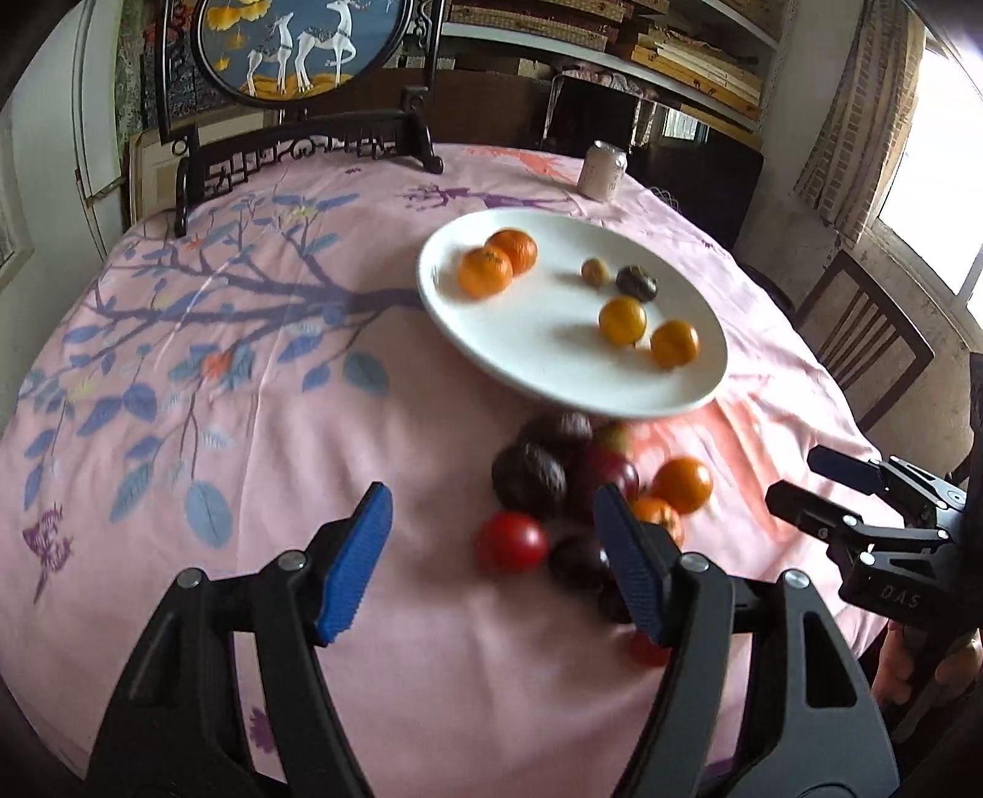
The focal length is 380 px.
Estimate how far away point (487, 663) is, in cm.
13.2
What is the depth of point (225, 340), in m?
0.223
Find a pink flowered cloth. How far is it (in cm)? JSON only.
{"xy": [233, 380], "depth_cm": 20.2}
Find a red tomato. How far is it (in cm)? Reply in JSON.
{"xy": [513, 544], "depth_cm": 14.9}
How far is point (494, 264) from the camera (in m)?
0.260
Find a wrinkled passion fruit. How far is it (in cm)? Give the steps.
Position in the image: (527, 475)
Endpoints: (492, 467), (566, 491)
Apparent size = sqrt((566 - 492)**2 + (491 - 467)**2) = 78 px
Real size ~ 3.6 cm
Depth = focal length * real size / apparent size = 380 * 3.6 / 78 = 17.5 cm
